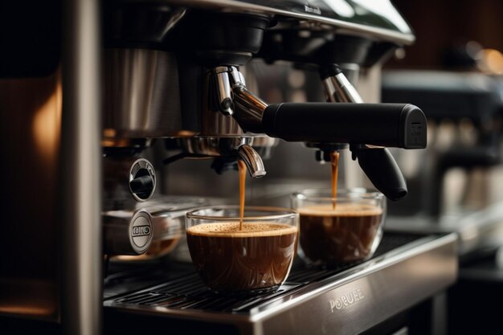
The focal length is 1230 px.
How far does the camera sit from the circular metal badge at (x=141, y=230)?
0.955 m
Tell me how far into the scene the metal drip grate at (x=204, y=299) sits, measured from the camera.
0.933 m
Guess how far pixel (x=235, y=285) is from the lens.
0.935 m
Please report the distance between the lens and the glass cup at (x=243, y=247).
0.925 m
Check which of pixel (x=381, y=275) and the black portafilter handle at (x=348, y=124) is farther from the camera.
Pixel (x=381, y=275)
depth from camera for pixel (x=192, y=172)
1.198 m
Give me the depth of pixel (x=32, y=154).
0.888 m
